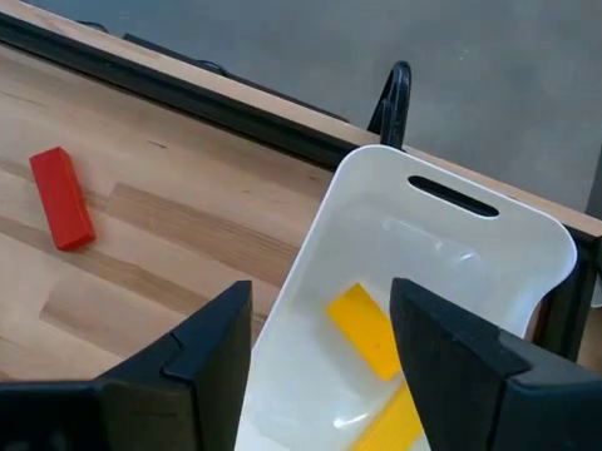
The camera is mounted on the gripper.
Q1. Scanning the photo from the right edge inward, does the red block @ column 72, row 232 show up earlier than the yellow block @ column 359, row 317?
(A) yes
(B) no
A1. (B) no

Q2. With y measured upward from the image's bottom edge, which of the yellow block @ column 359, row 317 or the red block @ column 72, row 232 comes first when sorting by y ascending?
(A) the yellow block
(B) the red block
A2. (A) the yellow block

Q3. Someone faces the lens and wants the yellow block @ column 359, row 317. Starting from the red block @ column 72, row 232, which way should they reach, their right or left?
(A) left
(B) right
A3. (A) left

